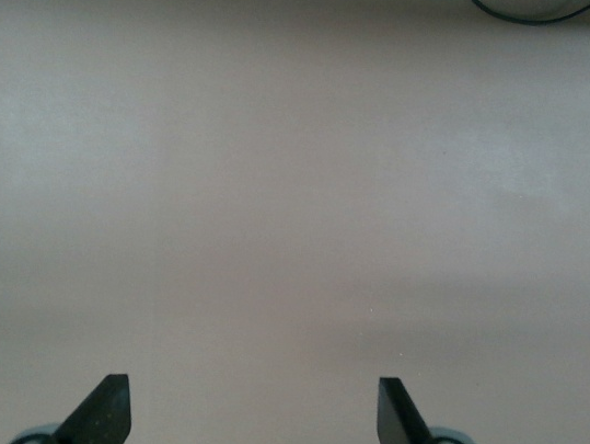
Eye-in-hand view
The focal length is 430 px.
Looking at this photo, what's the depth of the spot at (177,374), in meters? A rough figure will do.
0.57

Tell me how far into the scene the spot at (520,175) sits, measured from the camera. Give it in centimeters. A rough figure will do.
60

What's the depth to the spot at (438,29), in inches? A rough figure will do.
23

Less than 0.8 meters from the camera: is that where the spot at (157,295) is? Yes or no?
Yes.

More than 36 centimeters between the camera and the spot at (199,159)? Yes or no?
Yes.

